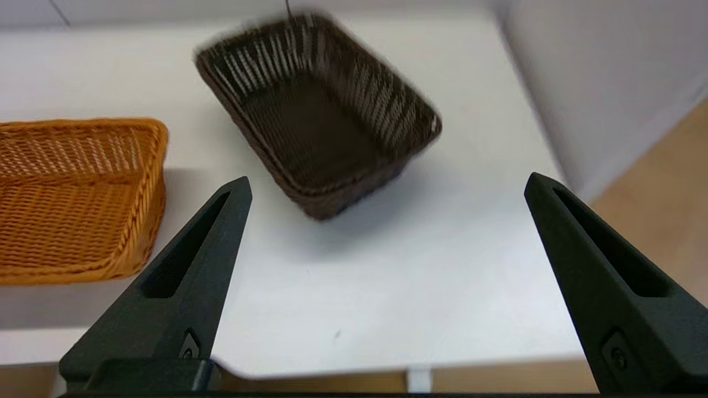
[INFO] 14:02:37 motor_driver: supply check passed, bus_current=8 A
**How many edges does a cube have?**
Twelve edges

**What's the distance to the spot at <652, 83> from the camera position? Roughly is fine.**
The distance from the camera to the spot at <652, 83> is 36 centimetres.

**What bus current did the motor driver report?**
8 A

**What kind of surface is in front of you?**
It's a smooth white tabletop.

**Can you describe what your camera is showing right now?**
I'm looking down at a white table with two empty woven baskets on it, one dark brown and one orange-brown that is cut off by the left edge of the view. The two dark fingers of my gripper are open at the lower left and right. Part of a light brown floor shows past the table.

